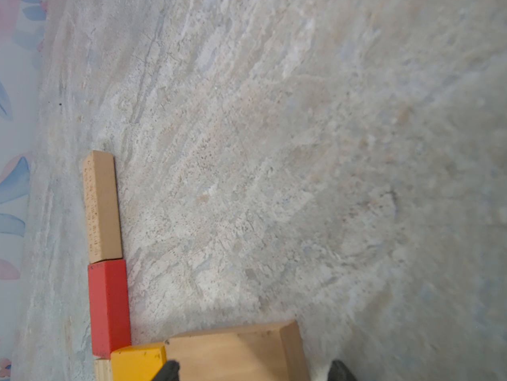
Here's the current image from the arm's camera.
[request] To grasp the red block at (x=109, y=293), what opening width is needed?
[reply] 2.9 cm
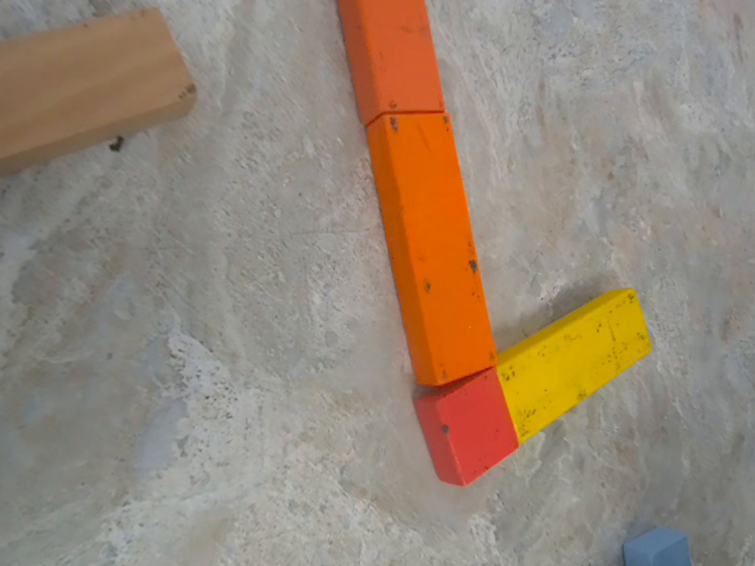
[request] To grasp the small red square block at (x=465, y=417), what opening width is needed?
[reply] 3.2 cm
